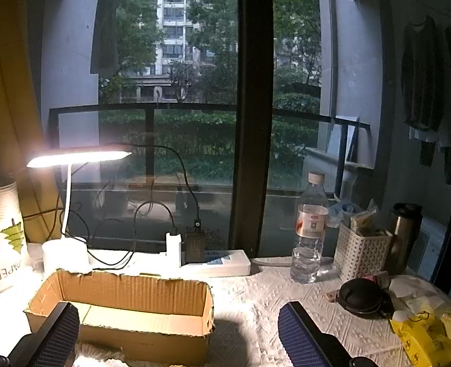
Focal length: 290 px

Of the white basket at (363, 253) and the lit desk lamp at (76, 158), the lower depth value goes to the lit desk lamp.
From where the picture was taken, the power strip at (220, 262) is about 586 millimeters away.
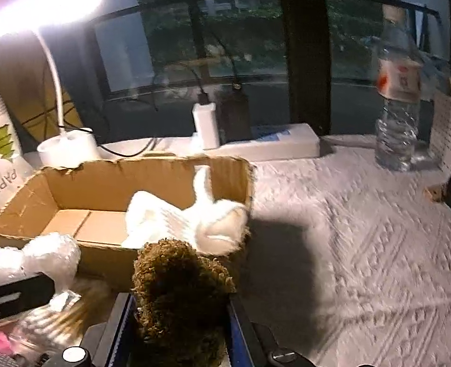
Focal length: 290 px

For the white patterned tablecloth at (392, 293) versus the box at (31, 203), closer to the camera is the white patterned tablecloth.
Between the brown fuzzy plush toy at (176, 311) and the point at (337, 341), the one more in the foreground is the brown fuzzy plush toy at (176, 311).
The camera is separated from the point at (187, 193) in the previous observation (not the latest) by 720 millimeters.
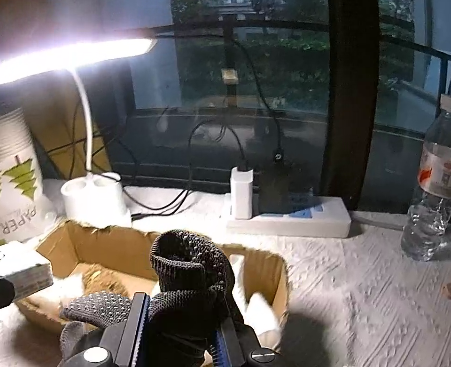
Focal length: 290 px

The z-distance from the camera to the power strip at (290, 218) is 394 millimeters.
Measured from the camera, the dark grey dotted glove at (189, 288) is 103 millimeters away.
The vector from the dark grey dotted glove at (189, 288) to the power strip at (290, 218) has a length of 309 millimeters.
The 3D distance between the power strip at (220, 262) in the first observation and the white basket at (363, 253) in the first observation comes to 306 millimeters.
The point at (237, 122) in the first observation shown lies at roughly 683 millimeters from the camera.
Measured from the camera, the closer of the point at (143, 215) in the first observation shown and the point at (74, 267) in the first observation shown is the point at (74, 267) in the first observation shown.
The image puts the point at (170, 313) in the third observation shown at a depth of 96 millimeters.
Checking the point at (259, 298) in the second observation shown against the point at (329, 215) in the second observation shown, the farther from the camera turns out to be the point at (329, 215) in the second observation shown.
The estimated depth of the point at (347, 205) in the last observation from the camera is 505 millimeters.
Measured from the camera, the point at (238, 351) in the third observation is 76 millimeters away.
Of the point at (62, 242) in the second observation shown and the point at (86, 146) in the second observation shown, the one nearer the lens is the point at (62, 242) in the second observation shown.
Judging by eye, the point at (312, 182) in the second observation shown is 358 millimeters from the camera.
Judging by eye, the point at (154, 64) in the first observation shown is 647 millimeters from the camera.
